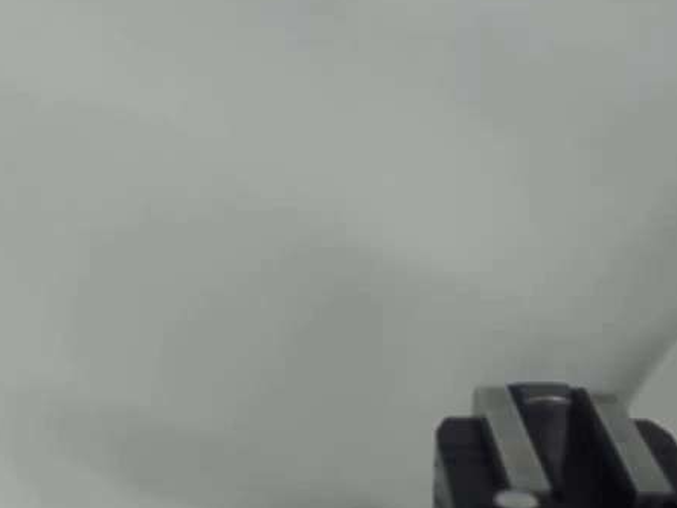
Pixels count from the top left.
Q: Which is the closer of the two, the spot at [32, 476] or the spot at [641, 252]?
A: I'd say the spot at [641, 252].
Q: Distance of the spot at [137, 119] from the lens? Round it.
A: Around 11 inches.
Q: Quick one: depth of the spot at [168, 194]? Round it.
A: Estimated at 11 inches.
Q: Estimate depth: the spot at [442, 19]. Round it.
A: Estimated at 10 inches.
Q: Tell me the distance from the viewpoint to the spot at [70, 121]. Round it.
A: Depth: 11 inches.
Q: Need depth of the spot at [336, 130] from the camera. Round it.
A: Approximately 10 inches.
